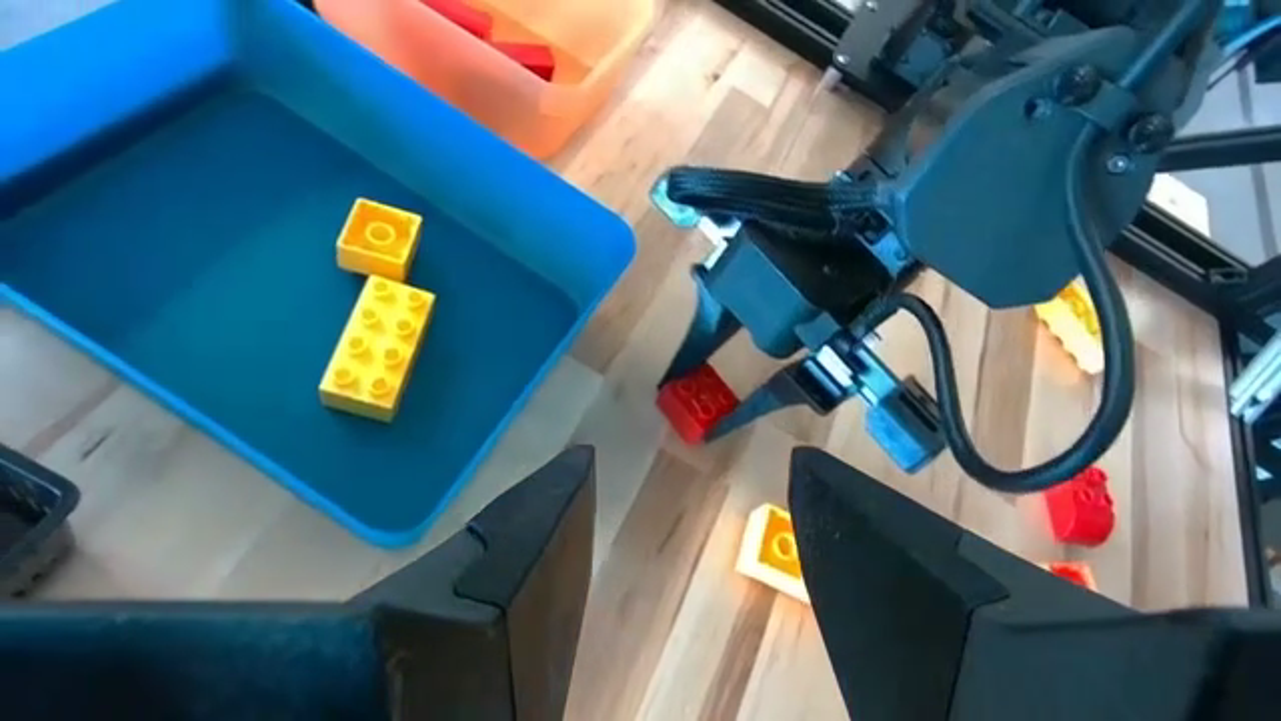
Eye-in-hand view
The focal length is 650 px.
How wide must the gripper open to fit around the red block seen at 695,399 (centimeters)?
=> ~3.6 cm
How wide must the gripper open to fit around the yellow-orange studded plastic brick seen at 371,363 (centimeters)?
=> ~3.3 cm
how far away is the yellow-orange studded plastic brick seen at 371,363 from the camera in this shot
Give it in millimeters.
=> ~294 mm
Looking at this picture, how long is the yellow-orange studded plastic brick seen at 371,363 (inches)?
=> ~2.6 in
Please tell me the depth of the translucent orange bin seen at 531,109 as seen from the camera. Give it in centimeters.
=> ~36.6 cm
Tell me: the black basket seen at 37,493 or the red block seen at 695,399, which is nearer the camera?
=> the black basket
